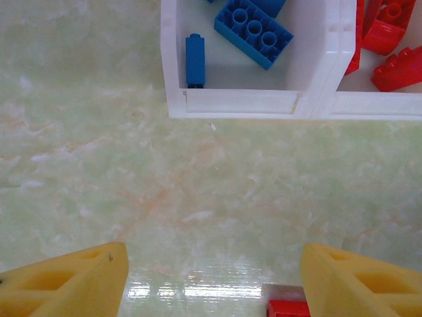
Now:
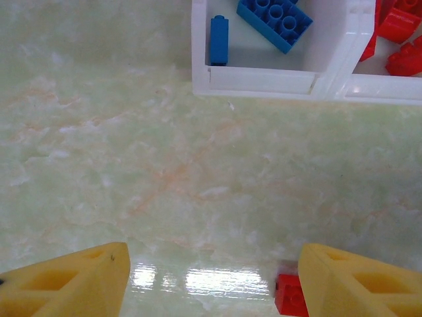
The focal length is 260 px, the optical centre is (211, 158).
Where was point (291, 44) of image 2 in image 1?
[271, 61]
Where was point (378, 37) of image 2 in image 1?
[362, 49]
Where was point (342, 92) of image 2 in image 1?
[327, 110]
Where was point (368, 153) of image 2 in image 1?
[358, 169]
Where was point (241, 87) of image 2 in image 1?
[219, 109]
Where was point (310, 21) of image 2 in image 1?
[291, 36]
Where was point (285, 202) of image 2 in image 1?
[273, 224]
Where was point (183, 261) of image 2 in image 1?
[168, 290]
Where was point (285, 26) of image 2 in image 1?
[264, 42]
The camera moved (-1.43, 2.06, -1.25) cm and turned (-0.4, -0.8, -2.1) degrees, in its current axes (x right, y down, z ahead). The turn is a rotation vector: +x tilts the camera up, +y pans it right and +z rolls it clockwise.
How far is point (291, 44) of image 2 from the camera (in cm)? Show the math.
Same point in image 1: (271, 61)
Lens distortion: small
Corrected for the turn = (271, 61) rotated by (0.4, 0.8, 2.1) degrees = (279, 61)
Shift in y = 61 - 44 = 17 px
Pixels from centre = 61 - 158 = -97 px
Depth = (focal length · move down - pixels from centre · move ahead) / shift = (260 · 2.06 - (-97) · (-1.25)) / 17 = (535.6 - 121.25) / 17 = 414.35 / 17 = 24.4 cm
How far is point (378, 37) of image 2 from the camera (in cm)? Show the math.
Same point in image 1: (362, 49)
Lens distortion: small
Corrected for the turn = (362, 49) rotated by (0.4, 0.8, 2.1) degrees = (371, 52)
Shift in y = 52 - 37 = 15 px
Pixels from centre = 52 - 158 = -106 px
Depth = (focal length · move down - pixels from centre · move ahead) / shift = (260 · 2.06 - (-106) · (-1.25)) / 15 = (535.6 - 132.5) / 15 = 403.1 / 15 = 26.9 cm
